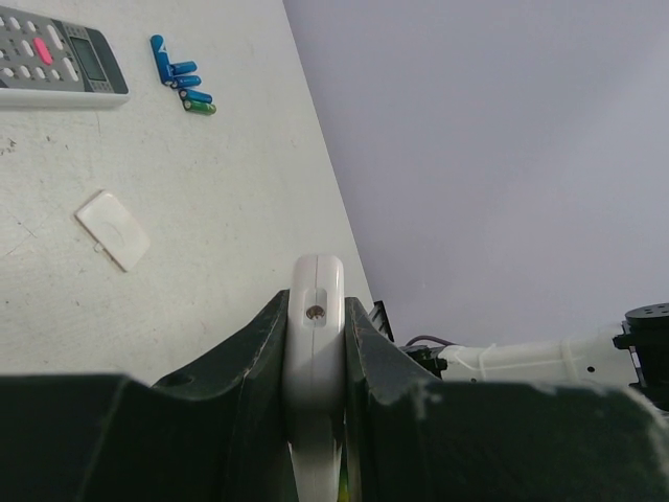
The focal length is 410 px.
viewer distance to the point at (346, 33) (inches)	31.3
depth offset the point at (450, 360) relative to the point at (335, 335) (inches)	15.3
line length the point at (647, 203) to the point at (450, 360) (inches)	19.2
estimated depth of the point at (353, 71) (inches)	31.5
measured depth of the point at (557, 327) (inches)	29.8
